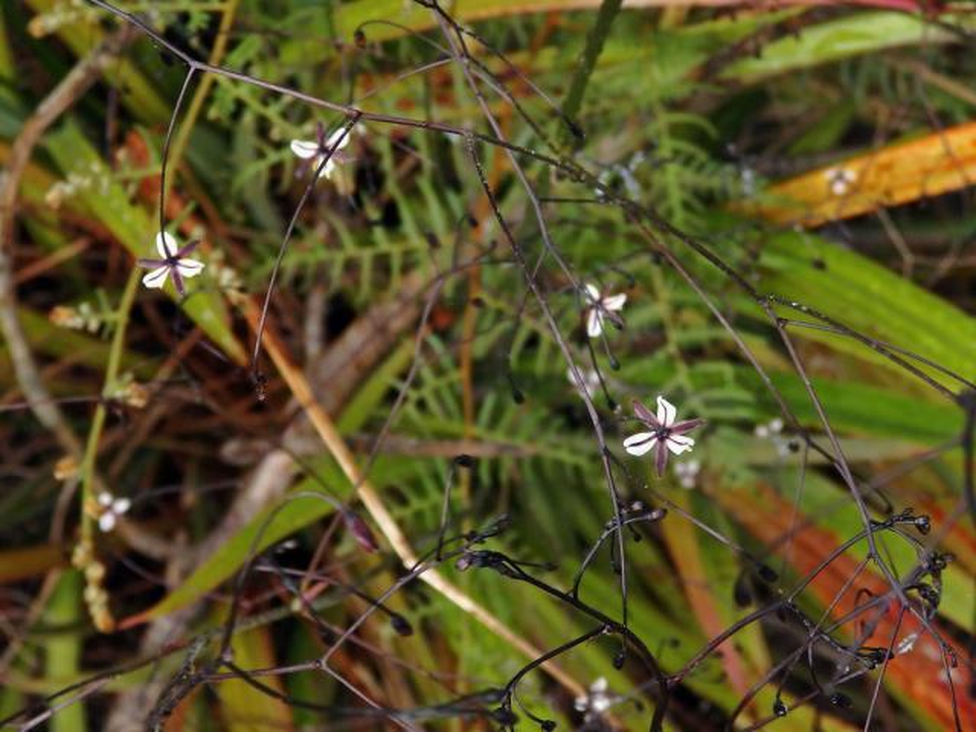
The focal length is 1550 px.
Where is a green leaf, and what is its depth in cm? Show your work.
Location: (136, 229)
Endpoints: (54, 134), (243, 360)
Span in pixels = √((243 − 54)² + (360 − 134)²) = 295 px
True span ≈ 5.3 cm
Depth = focal length × true span ÷ span in pixels = 1550 × 5.3 ÷ 295 = 27.8 cm
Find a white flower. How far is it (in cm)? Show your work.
Location: (661, 433)
Endpoints: (624, 446), (703, 420)
Span in pixels = √((703 − 624)² + (446 − 420)²) = 83 px
True span ≈ 1.1 cm
Depth = focal length × true span ÷ span in pixels = 1550 × 1.1 ÷ 83 = 20.5 cm
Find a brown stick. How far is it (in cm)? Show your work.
Location: (378, 504)
Endpoints: (244, 302), (574, 693)
Span in pixels = √((574 − 244)² + (693 − 302)²) = 512 px
True span ≈ 8.7 cm
Depth = focal length × true span ÷ span in pixels = 1550 × 8.7 ÷ 512 = 26.3 cm
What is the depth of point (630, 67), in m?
0.299
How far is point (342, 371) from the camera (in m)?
0.304
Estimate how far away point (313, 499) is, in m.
0.275
